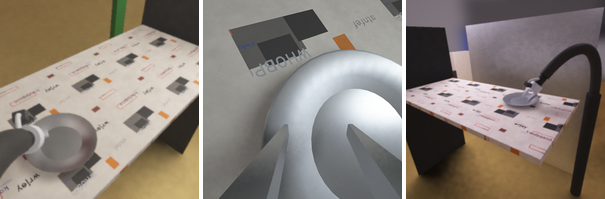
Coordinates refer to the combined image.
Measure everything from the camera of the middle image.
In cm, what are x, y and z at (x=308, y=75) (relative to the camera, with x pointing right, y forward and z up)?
(0.7, 13.0, 2.9)

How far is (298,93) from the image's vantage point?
123mm

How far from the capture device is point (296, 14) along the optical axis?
178 millimetres

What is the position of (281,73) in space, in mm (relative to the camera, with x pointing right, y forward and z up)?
(-28, 144, 35)

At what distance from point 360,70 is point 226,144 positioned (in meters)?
0.189

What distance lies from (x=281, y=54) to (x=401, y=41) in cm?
23.1

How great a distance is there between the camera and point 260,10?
16.8 cm

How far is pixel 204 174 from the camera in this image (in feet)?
0.332

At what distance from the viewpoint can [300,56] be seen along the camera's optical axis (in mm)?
157

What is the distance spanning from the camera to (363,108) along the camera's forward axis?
145mm

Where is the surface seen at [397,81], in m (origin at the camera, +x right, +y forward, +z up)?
(0.139, 0.155, 0.026)

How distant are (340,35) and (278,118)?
6.73 inches

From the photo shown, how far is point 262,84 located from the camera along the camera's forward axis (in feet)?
0.443

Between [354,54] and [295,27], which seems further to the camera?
[295,27]

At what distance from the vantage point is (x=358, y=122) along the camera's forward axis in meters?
0.138

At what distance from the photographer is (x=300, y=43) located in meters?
0.163

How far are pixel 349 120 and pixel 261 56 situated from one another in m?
0.146

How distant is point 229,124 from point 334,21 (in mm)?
226

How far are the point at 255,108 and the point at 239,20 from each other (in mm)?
132
